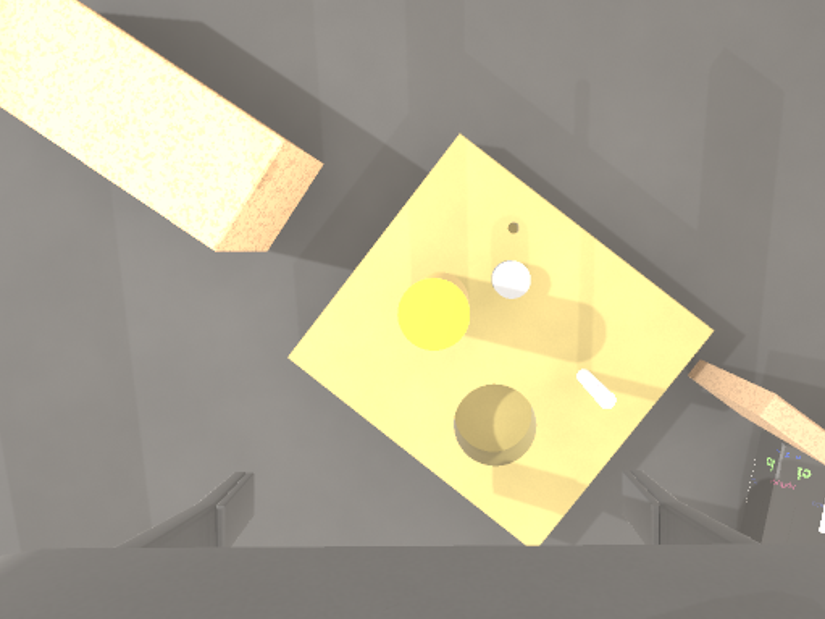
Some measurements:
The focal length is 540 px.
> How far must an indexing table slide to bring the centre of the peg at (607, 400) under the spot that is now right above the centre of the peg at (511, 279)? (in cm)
roughly 5.1 cm
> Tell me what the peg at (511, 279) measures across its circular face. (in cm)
roughly 1.5 cm
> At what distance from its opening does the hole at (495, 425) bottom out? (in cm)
roughly 1.6 cm
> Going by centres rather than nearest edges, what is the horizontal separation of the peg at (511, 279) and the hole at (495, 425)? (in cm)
roughly 6.2 cm
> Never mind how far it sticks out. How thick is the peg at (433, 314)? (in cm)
roughly 2.4 cm
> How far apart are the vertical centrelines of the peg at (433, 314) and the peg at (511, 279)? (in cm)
roughly 3.0 cm
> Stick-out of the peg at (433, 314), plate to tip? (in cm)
roughly 4.9 cm
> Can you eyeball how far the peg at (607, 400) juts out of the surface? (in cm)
roughly 3.6 cm
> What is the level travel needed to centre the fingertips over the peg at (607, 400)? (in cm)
roughly 6.0 cm
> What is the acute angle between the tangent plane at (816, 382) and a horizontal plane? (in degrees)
roughly 0 degrees
